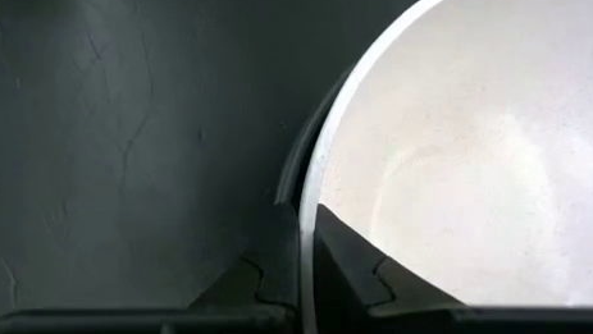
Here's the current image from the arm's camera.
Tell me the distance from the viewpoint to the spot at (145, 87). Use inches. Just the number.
7.7

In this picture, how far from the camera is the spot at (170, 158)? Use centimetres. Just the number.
19.5

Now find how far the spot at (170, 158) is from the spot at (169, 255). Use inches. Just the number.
1.8

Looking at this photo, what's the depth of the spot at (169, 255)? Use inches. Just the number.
7.5

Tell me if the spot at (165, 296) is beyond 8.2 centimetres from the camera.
Yes.

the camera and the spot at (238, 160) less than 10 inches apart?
Yes.

